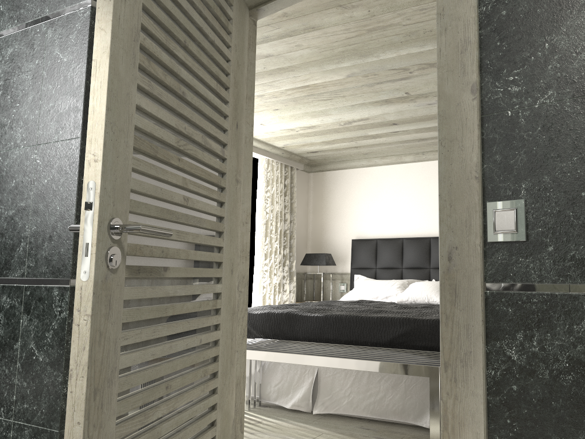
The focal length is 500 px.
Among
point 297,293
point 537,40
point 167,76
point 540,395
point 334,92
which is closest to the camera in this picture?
point 540,395

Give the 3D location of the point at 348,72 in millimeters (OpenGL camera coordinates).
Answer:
(468, 1231, -4180)

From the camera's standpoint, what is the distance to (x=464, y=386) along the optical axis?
1.53 meters

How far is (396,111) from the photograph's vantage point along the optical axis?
5.07 metres

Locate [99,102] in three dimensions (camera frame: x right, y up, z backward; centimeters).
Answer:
(-53, 32, -148)

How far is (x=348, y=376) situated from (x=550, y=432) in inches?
105

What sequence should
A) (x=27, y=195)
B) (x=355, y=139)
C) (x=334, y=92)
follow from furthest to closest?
1. (x=355, y=139)
2. (x=334, y=92)
3. (x=27, y=195)

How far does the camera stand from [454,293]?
1584 millimetres

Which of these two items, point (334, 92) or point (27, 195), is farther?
point (334, 92)

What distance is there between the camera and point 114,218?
1502mm

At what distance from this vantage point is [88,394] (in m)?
1.40

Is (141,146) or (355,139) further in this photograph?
(355,139)

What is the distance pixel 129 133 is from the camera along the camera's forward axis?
1.58 metres

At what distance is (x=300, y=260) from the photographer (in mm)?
7616

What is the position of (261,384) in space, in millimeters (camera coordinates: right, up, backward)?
(-255, -1396, -4357)

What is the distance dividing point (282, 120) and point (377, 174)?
7.02ft

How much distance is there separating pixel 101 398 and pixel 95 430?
8cm

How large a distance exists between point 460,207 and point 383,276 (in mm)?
5334

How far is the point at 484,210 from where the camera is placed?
1.56 m

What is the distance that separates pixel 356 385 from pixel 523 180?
2782mm

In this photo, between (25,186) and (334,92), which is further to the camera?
(334,92)

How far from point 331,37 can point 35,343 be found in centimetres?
263

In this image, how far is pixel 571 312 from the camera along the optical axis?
1.34 metres
